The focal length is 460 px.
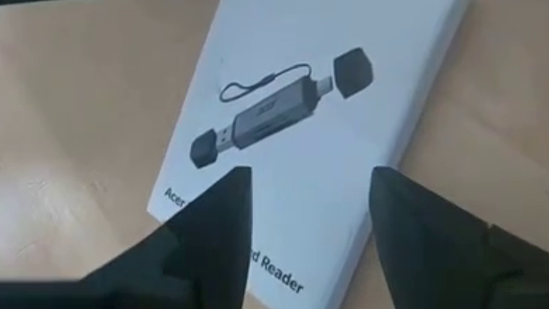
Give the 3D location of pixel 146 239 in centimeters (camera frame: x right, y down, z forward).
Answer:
(-1.9, 1.2, 6.8)

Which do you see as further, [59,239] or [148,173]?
[59,239]

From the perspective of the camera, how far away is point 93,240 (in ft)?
0.766

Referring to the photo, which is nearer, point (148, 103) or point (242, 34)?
point (242, 34)

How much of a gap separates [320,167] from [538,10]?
3.03 inches

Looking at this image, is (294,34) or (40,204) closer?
(294,34)

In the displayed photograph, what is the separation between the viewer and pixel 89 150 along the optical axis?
0.784ft

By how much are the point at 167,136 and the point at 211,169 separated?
4.5 cm

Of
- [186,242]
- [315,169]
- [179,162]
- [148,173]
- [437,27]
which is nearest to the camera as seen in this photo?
[186,242]

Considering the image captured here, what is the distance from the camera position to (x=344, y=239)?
0.140 meters

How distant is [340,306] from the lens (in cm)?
15.7

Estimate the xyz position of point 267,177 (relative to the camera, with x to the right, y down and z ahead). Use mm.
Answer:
(-2, 8, 156)

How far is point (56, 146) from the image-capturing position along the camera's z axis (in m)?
0.256

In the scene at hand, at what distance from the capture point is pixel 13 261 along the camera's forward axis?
10.92 inches

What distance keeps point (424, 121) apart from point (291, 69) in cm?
4.6

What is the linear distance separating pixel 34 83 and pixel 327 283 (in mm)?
223

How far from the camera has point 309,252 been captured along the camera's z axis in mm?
146

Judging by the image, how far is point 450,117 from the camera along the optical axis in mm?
138

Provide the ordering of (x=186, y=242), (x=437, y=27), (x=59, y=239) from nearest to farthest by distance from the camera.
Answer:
1. (x=186, y=242)
2. (x=437, y=27)
3. (x=59, y=239)

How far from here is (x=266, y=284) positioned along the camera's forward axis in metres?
0.155

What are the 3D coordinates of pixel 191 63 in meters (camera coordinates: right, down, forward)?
(-0.037, -0.040, 0.200)

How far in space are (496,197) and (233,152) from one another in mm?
85
